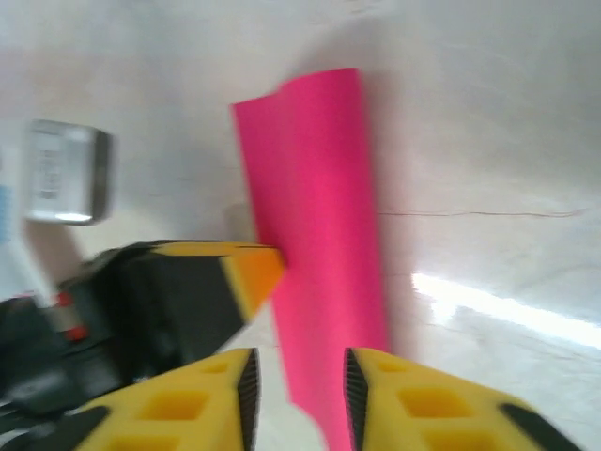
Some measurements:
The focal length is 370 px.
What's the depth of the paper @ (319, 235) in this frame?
163 mm.

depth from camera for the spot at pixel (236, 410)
69 mm.

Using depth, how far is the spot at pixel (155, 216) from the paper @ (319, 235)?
159 mm.

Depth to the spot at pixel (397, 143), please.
145 mm.

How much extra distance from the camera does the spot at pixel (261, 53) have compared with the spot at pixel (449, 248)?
26 mm.

